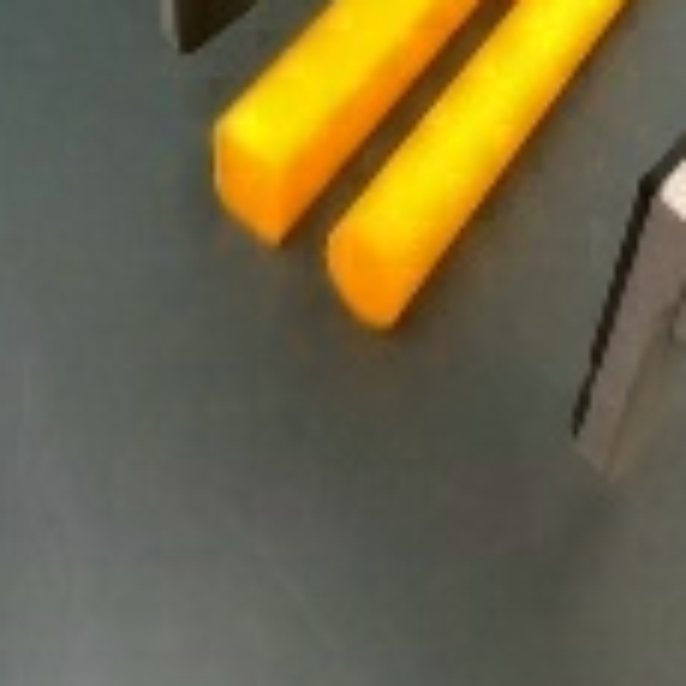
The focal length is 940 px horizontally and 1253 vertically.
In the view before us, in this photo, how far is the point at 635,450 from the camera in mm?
136

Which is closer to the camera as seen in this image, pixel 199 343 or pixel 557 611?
pixel 557 611

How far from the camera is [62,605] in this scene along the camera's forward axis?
0.434 ft

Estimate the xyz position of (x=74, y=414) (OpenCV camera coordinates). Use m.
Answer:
(-0.043, 0.009, 0.148)

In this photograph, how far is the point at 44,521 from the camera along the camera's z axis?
138 millimetres

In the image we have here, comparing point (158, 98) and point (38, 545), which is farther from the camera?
point (158, 98)

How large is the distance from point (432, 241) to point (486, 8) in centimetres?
5.9

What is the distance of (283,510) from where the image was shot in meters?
0.141

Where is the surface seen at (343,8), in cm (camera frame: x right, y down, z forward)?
(0.0, -4.6, 17.2)

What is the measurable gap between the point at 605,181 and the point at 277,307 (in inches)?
2.56

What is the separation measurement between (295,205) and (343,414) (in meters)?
0.029

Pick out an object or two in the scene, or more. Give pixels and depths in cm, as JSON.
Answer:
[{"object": "peg", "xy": [456, 26], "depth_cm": 18.8}]

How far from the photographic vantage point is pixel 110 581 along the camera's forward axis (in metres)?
0.134

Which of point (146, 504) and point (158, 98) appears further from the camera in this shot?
point (158, 98)

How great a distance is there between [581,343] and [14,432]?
9.3 cm

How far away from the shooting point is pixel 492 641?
0.132 m

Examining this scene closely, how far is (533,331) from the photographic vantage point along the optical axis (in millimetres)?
159

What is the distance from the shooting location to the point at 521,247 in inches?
6.58
